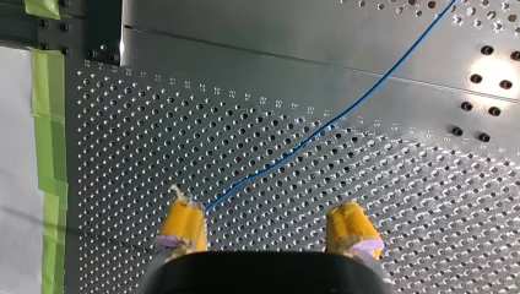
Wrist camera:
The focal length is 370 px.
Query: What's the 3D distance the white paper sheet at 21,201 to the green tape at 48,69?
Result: I'd say 9.1 inches.
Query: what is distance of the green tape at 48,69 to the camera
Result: It's 19.8 inches away.
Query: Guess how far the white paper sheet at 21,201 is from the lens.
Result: Somewhere near 23.4 inches.
